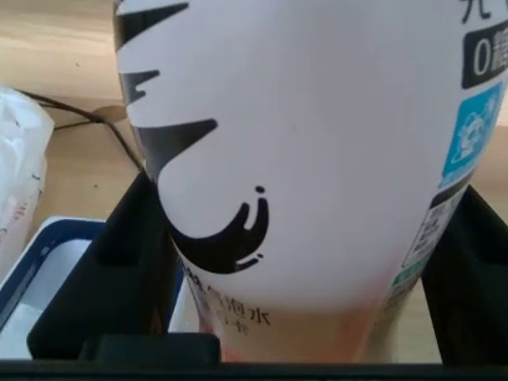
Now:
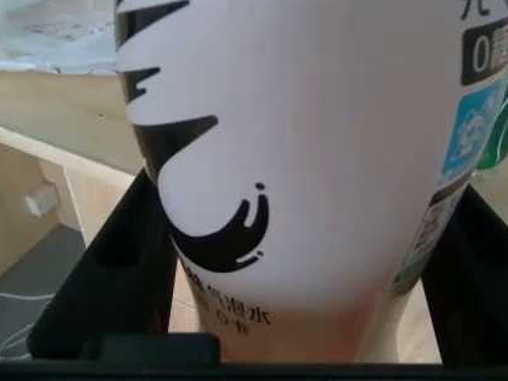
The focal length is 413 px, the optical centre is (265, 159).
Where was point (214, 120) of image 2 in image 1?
moved
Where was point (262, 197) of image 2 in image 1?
moved
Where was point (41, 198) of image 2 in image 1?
out of view
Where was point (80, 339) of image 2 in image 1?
on the gripper
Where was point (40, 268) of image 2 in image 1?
out of view
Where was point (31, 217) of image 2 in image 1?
out of view
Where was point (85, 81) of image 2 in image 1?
out of view
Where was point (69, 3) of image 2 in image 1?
out of view
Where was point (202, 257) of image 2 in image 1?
on the gripper
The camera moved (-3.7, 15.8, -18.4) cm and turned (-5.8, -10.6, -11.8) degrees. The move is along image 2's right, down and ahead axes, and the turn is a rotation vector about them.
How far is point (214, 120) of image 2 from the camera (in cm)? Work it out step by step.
Same point in image 1: it moved, so can't triangulate
Depth by eye ≈ 6.4 cm
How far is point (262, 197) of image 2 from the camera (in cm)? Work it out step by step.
Same point in image 1: it moved, so can't triangulate
Depth by eye ≈ 6.7 cm
